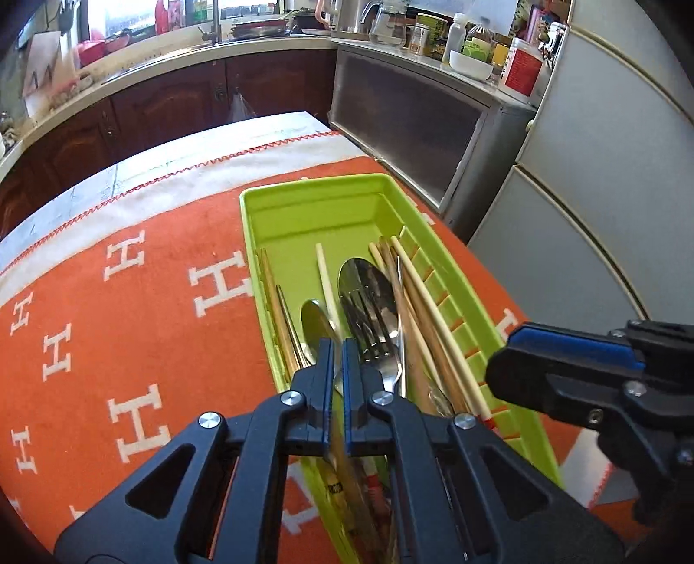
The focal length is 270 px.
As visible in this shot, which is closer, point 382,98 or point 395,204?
point 395,204

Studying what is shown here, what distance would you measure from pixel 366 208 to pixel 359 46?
0.697 meters

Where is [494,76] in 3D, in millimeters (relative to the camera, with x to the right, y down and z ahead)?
(395, -504, 456)

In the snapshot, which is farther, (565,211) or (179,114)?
(179,114)

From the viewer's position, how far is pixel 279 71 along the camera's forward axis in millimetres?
676

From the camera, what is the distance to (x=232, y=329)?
0.160 meters

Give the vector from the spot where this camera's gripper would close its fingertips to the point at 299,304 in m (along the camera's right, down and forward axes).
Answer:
(-0.027, -0.014, 0.044)

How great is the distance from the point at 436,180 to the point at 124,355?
26.46 inches

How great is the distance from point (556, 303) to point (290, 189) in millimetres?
556

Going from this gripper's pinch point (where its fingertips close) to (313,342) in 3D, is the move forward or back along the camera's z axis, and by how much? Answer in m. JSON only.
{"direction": "forward", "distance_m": 0.022}

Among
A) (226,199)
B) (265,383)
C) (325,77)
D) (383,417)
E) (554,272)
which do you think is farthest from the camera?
(325,77)

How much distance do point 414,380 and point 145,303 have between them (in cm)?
19.2

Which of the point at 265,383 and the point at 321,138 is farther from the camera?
the point at 321,138

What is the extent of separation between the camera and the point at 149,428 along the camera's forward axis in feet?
0.362

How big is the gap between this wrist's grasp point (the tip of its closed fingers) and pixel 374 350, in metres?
0.026

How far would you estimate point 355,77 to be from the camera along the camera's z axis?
677mm

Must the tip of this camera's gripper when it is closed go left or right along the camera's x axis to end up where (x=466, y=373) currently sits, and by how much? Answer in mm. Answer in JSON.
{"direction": "right", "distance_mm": 75}

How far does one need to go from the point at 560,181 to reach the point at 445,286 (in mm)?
425

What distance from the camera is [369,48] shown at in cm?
54.3

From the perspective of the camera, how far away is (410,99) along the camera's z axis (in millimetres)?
558

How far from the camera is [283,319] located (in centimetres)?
16.1

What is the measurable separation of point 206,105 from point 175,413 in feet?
2.796

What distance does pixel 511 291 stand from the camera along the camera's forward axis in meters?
0.526

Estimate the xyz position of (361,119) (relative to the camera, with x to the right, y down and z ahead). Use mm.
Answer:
(66, -484, 746)

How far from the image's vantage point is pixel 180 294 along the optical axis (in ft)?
0.554

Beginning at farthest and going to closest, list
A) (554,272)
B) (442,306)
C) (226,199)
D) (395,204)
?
1. (554,272)
2. (226,199)
3. (395,204)
4. (442,306)

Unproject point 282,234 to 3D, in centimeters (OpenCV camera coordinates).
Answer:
(-4.5, -3.1, 20.4)
